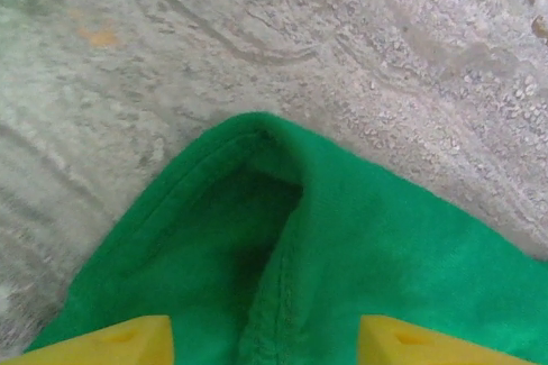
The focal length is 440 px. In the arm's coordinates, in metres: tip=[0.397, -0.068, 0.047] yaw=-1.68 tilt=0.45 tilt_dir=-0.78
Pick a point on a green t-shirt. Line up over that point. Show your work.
Green t-shirt: at (398, 274)
Going straight down, the gripper lands at: (233, 291)
Error right in the image: about 0.049 m
Error up in the image: about 0.002 m
Image right, in the arm's axes = (cos(yaw), sin(yaw)) = (cos(-1.68), sin(-1.68)) = (-0.109, -0.994)
Image up, in the arm's axes = (-sin(yaw), cos(yaw)) = (0.994, -0.109)
Move = error right * image right + error up * image up = 0.049 * (-0.109, -0.994) + 0.002 * (0.994, -0.109) = (-0.003, -0.049) m
Target = tip + move = (0.397, -0.068) + (-0.003, -0.049) = (0.394, -0.117) m
Length of the move = sqrt((-0.003)^2 + (-0.049)^2) = 0.049 m
Lined up to begin with (within 0.02 m)? 0.049 >= 0.02, so no
